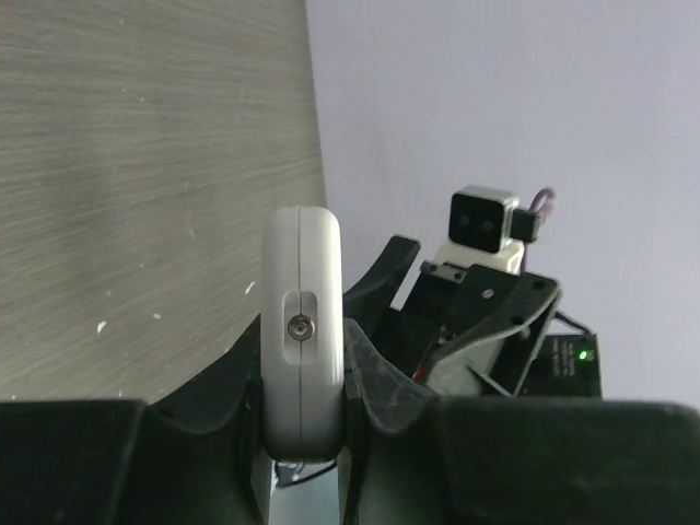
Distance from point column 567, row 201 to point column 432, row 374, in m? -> 0.612 m
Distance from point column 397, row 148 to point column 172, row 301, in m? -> 0.482 m
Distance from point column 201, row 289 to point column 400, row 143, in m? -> 0.442 m
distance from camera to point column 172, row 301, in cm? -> 44.8 cm
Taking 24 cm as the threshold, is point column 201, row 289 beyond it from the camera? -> yes
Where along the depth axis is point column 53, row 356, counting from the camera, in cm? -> 32.5 cm
